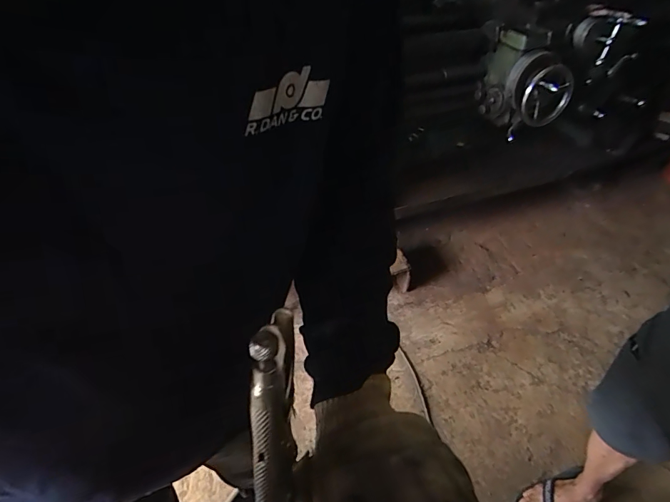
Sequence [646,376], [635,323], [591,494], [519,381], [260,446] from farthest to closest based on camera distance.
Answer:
[635,323] > [519,381] > [591,494] > [646,376] > [260,446]

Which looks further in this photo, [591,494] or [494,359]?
[494,359]

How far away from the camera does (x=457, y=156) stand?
2.118 meters

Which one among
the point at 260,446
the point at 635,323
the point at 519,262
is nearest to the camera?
the point at 260,446

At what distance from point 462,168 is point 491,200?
23.5 cm

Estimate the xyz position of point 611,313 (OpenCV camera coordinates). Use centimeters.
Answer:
(106.0, 23.8, 148.3)

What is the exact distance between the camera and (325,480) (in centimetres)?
27.7

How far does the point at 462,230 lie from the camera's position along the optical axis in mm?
1822

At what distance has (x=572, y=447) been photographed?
43.95 inches

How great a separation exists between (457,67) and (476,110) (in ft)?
0.636

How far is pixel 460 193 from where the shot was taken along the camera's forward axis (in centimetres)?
209.2

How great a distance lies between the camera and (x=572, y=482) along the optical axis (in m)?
1.011

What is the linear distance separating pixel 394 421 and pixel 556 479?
1068 millimetres

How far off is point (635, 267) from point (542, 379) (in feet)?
2.749

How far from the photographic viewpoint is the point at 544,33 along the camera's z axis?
1.251 metres

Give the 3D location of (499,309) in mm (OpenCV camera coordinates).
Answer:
(634, 224, 1525)

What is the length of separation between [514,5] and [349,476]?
1.514 meters

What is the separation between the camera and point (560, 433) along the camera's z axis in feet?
3.812

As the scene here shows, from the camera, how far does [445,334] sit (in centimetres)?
143.6

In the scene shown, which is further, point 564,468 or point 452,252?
point 452,252

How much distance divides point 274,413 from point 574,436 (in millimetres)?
1274

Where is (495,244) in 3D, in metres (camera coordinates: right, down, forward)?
(0.716, -0.027, 1.771)

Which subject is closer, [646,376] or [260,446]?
[260,446]
